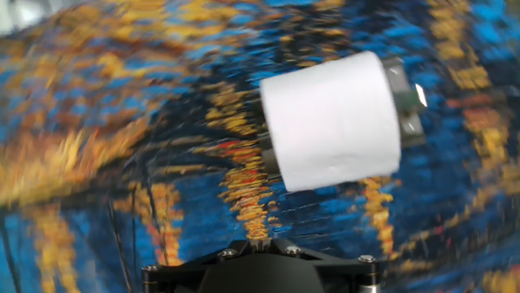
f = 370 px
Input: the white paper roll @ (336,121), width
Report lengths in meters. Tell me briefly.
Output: In reality, the white paper roll @ (336,121) is 0.107 m wide.
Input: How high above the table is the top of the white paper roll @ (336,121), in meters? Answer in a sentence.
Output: Measured up from the table, the highest point of the white paper roll @ (336,121) is at 0.117 m.
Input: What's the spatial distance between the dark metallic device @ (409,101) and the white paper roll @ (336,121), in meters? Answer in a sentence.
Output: The direct distance between the dark metallic device @ (409,101) and the white paper roll @ (336,121) works out to 0.100 m.
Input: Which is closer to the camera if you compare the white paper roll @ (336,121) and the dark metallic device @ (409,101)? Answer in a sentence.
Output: Checking the white paper roll @ (336,121) against the dark metallic device @ (409,101), the one with less depth is the white paper roll.
